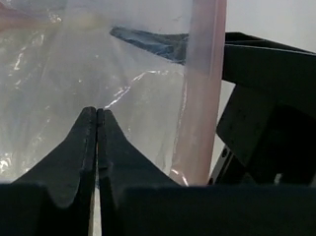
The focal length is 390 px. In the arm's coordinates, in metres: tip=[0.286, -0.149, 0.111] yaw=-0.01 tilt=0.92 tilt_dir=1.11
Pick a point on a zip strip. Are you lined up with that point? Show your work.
Zip strip: at (206, 53)
Going straight down, the gripper lands at: (18, 87)
Error right in the image ≈ 0.053 m
Error up in the image ≈ 0.025 m
Image right, in the arm's axes = (cos(yaw), sin(yaw)) = (cos(-0.01), sin(-0.01)) = (1.000, -0.010)
Image up, in the arm's axes = (-sin(yaw), cos(yaw)) = (0.010, 1.000)
Move = error right × image right + error up × image up = 0.053 × (1.000, -0.010) + 0.025 × (0.010, 1.000) = (0.053, 0.024) m
Target = tip + move = (0.286, -0.149) + (0.053, 0.024) = (0.339, -0.125) m
Length of the move = √(0.053² + 0.024²) = 0.058 m
Lined up (within 0.02 m)? 0.058 ≥ 0.02, so no
